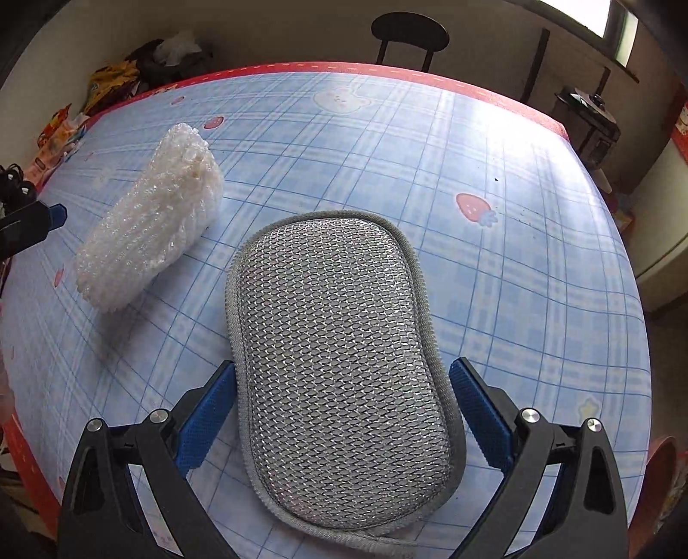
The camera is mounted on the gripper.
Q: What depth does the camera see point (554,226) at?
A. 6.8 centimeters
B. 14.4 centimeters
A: B
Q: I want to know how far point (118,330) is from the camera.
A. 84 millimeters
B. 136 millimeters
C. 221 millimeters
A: B
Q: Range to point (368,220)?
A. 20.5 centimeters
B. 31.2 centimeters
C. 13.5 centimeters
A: C
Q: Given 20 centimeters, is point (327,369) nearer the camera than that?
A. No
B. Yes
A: B
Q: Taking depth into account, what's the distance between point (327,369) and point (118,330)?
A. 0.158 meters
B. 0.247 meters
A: A
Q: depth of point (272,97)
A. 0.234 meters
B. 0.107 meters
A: A
